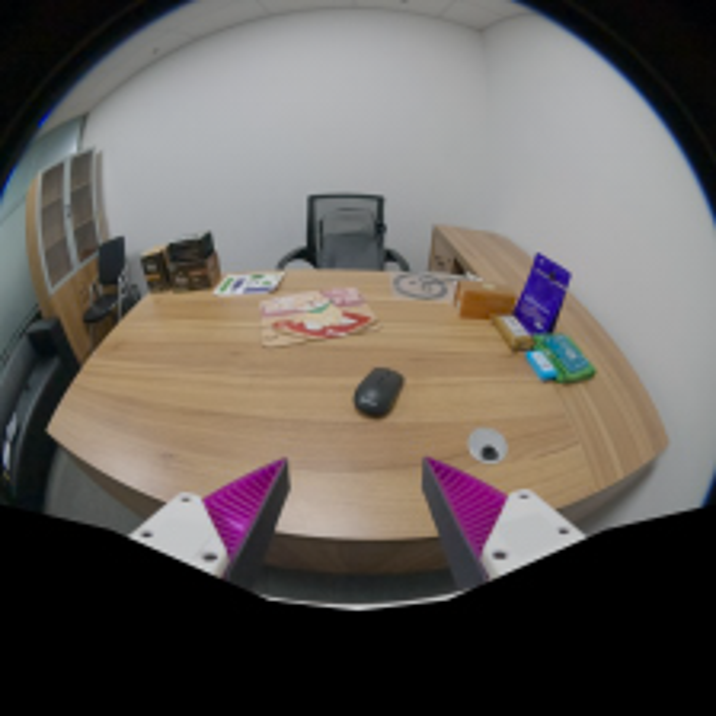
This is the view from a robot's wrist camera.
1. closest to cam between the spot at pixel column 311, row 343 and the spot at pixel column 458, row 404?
spot at pixel column 458, row 404
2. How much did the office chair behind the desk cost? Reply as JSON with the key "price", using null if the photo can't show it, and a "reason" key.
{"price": null, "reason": "The photo does not show what the chair cost."}
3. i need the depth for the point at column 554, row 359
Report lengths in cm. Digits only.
50.9
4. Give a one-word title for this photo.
Office
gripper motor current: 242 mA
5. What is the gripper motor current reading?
242 mA
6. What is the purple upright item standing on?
the wooden desk
